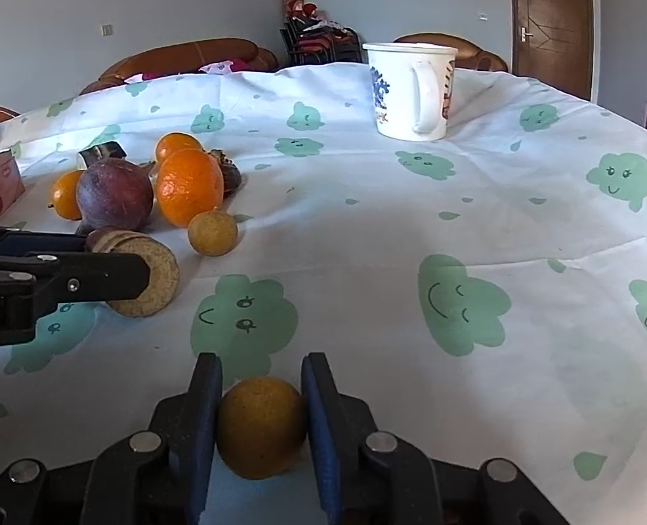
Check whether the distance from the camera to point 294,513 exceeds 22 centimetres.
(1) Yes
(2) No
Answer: 2
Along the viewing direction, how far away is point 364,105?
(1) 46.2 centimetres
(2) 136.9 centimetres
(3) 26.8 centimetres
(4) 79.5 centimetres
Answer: 1
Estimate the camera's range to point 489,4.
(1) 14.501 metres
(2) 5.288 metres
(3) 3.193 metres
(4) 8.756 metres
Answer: 3
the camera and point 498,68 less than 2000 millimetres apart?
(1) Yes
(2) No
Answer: 2
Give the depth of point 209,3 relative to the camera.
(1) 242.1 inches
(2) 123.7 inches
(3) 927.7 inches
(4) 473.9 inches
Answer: 2
